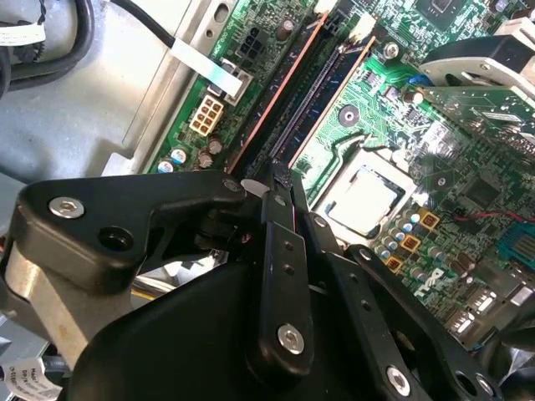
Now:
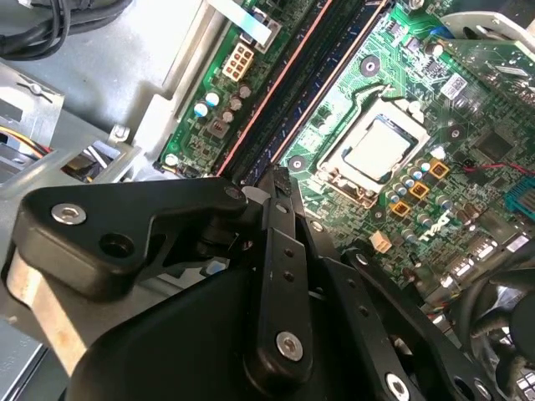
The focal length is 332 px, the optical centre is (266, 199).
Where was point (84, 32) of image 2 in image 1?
[30, 88]
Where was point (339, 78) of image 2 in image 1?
[318, 130]
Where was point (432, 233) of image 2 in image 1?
[427, 288]
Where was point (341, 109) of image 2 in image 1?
[321, 161]
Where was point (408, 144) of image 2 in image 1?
[395, 194]
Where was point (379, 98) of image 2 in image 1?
[361, 148]
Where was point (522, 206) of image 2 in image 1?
[517, 253]
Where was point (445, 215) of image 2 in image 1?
[439, 268]
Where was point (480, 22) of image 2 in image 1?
[466, 68]
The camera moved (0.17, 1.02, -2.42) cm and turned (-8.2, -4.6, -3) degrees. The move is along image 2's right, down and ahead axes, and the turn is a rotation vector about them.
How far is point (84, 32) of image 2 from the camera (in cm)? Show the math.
Same point in image 1: (30, 88)
Lens distortion: small
Corrected for the turn = (30, 88) rotated by (8.2, 4.6, 3) degrees = (62, 28)
Parallax in x = 62 - 84 = -22 px
Pixels from centre = 62 - 266 = -204 px
Depth = (focal length * move right - pixels from centre * move ahead) / parallax = (332 * 0.17 - (-204) * (-2.42)) / (-22) = (56.44 - 493.68) / (-22) = -437.24 / (-22) = 19.9 cm
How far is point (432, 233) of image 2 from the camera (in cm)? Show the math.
Same point in image 1: (427, 288)
Lens distortion: small
Corrected for the turn = (427, 288) rotated by (8.2, 4.6, 3) degrees = (452, 250)
Parallax in x = 452 - 432 = 20 px
Pixels from centre = 452 - 266 = 186 px
Depth = (focal length * move right - pixels from centre * move ahead) / parallax = (332 * 0.17 - 186 * (-2.42)) / 20 = (56.44 - (-450.12)) / 20 = 506.56 / 20 = 25.3 cm
